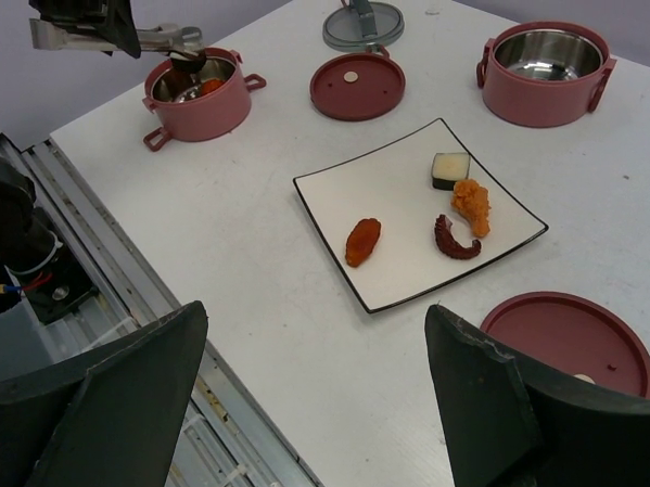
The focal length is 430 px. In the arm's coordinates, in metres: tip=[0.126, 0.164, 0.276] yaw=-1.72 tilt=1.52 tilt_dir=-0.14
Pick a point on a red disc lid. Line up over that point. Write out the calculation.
Red disc lid: pixel (569, 333)
Where the gripper would land: (366, 467)
Offset right in the picture ~ 0.196 m
Offset up in the picture ~ 0.109 m
Picture right, in the arm's axes = (cos(yaw), sin(yaw)) = (cos(-1.72), sin(-1.72)) = (-0.149, -0.989)
Picture up, in the arm's axes = (-sin(yaw), cos(yaw)) = (0.989, -0.149)
Move = offset right * picture right + offset up * picture up = 0.196 * (-0.149, -0.989) + 0.109 * (0.989, -0.149) = (0.079, -0.210) m
Target = tip + move = (0.126, 0.164) + (0.079, -0.210) = (0.205, -0.046) m
Distance to move = sqrt(0.079**2 + (-0.210)**2) = 0.224 m
Already lined up (within 0.02 m)? 0.224 >= 0.02, so no
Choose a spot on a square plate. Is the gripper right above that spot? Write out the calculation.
Square plate: pixel (383, 184)
Where the gripper would land: (366, 467)
Offset right in the picture ~ 0.035 m
Offset up in the picture ~ 0.317 m
Picture right, in the arm's axes = (cos(yaw), sin(yaw)) = (cos(-1.72), sin(-1.72)) = (-0.149, -0.989)
Picture up, in the arm's axes = (-sin(yaw), cos(yaw)) = (0.989, -0.149)
Move = offset right * picture right + offset up * picture up = 0.035 * (-0.149, -0.989) + 0.317 * (0.989, -0.149) = (0.308, -0.082) m
Target = tip + move = (0.126, 0.164) + (0.308, -0.082) = (0.434, 0.082) m
Distance to move = sqrt(0.308**2 + (-0.082)**2) = 0.319 m
Lined up (within 0.02 m)? 0.319 >= 0.02, so no
